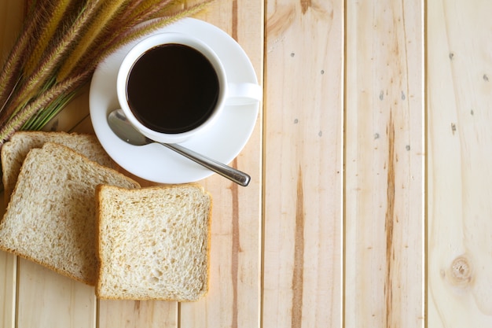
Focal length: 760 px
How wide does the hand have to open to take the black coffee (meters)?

0.073 meters

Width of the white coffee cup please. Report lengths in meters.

0.089 meters

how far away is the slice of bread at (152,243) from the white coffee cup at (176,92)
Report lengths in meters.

0.137 meters

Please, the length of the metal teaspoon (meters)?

0.130 meters

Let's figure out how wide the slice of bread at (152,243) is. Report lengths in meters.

0.126 meters

